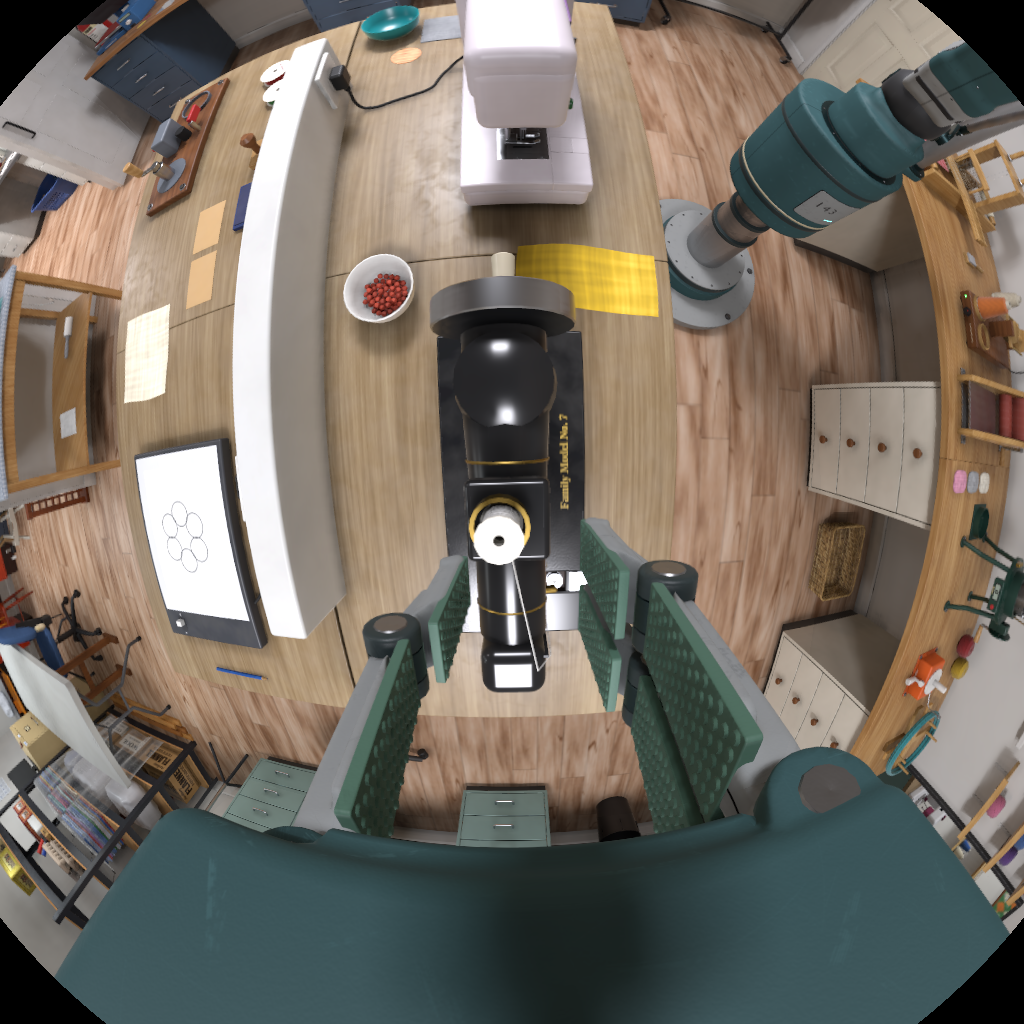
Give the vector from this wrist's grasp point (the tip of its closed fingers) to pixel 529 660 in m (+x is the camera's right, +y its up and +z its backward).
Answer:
(0.008, -0.083, -0.135)

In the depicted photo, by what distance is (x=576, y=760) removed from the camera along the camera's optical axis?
172.9 centimetres

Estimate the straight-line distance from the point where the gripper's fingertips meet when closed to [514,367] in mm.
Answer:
160

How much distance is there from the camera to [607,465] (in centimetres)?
53.8

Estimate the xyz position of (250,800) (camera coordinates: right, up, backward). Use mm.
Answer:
(-1426, -1573, -1397)

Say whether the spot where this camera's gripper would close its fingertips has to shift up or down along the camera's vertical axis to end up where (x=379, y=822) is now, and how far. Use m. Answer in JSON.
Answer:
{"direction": "down", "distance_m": 0.027}

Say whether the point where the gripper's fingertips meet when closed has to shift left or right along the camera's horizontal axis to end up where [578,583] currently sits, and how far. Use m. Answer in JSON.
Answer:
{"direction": "right", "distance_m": 0.081}

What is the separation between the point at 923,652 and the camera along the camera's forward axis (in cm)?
72.8

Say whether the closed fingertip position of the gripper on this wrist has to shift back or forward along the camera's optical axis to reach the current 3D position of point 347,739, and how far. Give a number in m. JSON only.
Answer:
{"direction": "back", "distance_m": 0.094}

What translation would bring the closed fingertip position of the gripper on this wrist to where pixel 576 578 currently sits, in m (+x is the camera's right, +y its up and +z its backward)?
(0.078, -0.048, -0.331)

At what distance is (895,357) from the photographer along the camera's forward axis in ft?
3.741

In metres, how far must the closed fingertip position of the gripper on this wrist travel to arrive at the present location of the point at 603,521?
0.050

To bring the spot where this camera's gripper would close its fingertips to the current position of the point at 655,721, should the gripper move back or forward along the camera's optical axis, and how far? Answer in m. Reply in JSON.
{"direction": "back", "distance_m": 0.076}

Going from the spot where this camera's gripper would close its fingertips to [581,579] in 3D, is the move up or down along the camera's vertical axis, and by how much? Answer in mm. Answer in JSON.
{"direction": "down", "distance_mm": 49}

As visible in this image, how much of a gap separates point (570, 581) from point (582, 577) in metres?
0.016

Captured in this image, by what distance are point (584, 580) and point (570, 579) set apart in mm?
19

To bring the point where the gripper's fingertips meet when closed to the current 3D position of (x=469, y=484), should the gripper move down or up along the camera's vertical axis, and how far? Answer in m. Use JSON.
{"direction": "up", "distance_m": 0.058}

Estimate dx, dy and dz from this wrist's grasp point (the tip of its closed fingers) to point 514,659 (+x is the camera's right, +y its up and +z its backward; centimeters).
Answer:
(-0.4, -8.2, -13.6)

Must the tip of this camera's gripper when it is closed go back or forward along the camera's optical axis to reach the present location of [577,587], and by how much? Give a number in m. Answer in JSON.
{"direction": "forward", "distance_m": 0.334}

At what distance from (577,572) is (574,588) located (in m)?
0.023
